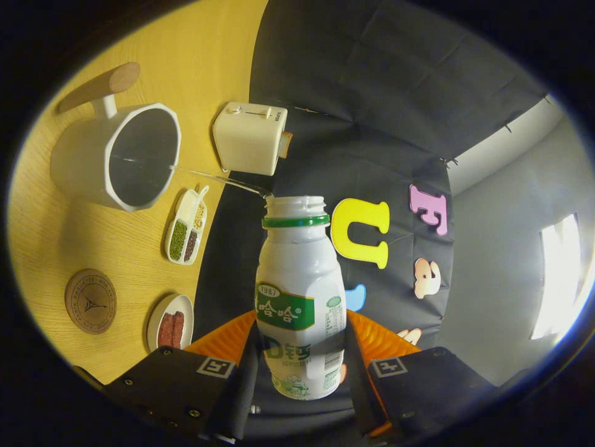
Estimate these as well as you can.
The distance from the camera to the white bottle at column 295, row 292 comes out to 9.5cm.
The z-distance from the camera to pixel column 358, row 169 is 112.9cm.
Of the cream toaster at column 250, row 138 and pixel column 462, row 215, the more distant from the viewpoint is pixel column 462, row 215.
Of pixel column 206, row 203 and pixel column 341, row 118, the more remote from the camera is pixel column 341, row 118.
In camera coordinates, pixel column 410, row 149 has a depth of 136.3cm.
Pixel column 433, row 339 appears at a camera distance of 88.3cm.
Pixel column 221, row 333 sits 10.0cm from the camera.
